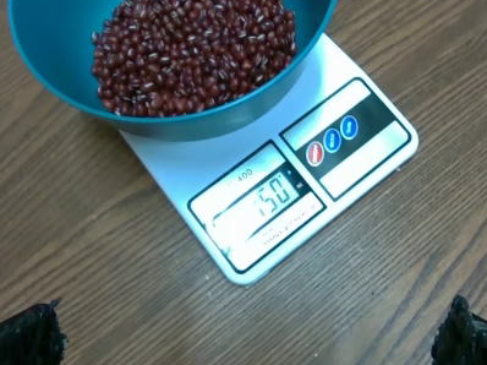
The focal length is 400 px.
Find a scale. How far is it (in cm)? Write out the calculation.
Pixel: (258, 184)
Endpoints: (179, 214), (365, 75)
Size in pixels = sqrt((365 - 179)^2 + (214 - 75)^2) = 232 px
True size ≈ 15.2 cm
Distance from the camera = focal length * true size / size in pixels = 400 * 15.2 / 232 = 26.2 cm
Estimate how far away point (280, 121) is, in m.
0.257
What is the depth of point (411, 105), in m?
0.278
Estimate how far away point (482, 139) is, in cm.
26.7
